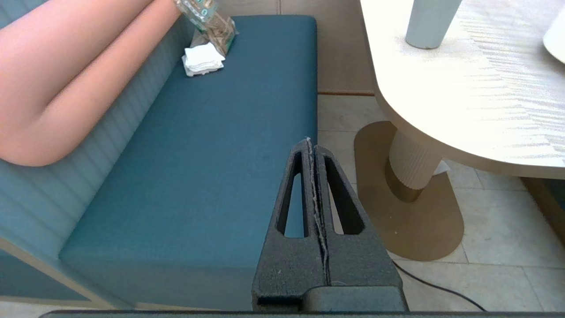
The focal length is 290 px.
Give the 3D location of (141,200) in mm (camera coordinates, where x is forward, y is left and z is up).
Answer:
(637, 315, -84)

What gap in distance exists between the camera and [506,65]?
450mm

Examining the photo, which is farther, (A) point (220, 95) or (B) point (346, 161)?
(B) point (346, 161)

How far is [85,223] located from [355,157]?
37.47 inches

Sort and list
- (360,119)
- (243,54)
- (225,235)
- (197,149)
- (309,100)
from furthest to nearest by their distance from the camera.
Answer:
1. (360,119)
2. (243,54)
3. (309,100)
4. (197,149)
5. (225,235)

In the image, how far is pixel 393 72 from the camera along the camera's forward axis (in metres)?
0.435

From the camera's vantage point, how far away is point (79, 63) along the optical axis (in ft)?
1.865

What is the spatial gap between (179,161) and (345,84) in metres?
1.141

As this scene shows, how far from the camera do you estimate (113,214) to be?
2.017 feet

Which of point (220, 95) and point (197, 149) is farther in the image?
point (220, 95)

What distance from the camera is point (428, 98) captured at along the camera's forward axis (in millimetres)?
391

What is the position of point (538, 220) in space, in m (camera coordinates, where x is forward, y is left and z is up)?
(1.023, -0.910, -0.207)

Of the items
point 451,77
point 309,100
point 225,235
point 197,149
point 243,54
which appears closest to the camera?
point 451,77

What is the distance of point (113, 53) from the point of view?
2.136 feet

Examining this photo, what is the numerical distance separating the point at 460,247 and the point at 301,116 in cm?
69.8

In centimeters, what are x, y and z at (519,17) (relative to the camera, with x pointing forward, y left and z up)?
(56.6, -46.5, 28.6)

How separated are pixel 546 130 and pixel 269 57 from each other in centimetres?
86.5

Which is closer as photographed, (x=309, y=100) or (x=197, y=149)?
(x=197, y=149)

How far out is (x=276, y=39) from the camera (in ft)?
3.767

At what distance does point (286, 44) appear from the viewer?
1.117 metres

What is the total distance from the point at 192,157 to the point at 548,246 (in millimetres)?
1173

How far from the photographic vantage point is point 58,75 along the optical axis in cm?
52.1

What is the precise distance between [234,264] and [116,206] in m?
0.304
